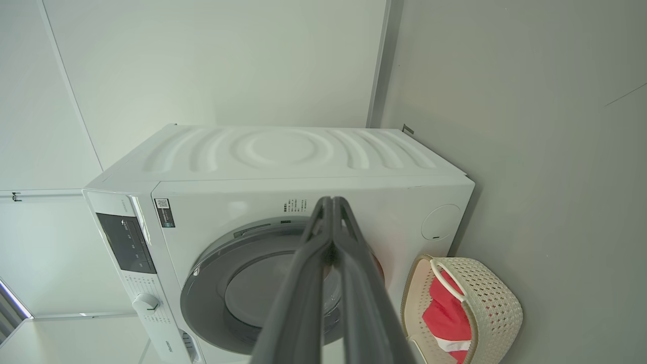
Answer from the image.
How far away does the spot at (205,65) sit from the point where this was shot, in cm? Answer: The camera is 81 centimeters from the spot at (205,65).
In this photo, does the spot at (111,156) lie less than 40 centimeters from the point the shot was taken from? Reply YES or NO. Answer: NO
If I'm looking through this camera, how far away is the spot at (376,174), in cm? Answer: 50 centimeters or so.
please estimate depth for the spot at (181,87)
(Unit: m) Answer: The depth is 0.84 meters.
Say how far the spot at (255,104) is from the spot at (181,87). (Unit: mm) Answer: The distance is about 246 millimeters.
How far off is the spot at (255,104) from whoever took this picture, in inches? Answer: Estimated at 36 inches.
